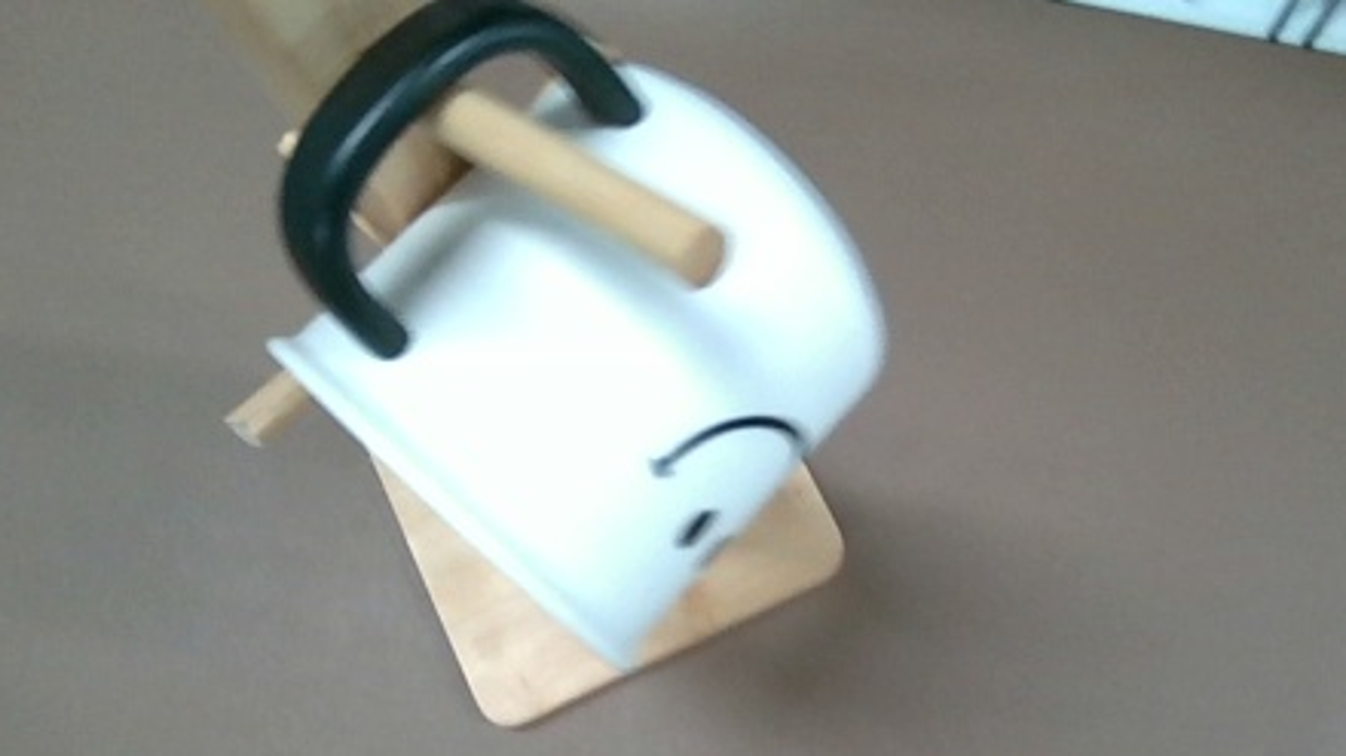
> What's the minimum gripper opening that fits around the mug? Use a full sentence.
The physical width of the mug comes out to 10.4 cm.
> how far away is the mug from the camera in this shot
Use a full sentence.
The range from the camera to the mug is 20.1 cm.
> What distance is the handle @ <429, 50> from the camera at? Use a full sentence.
From where the picture was taken, the handle @ <429, 50> is about 17.5 cm away.
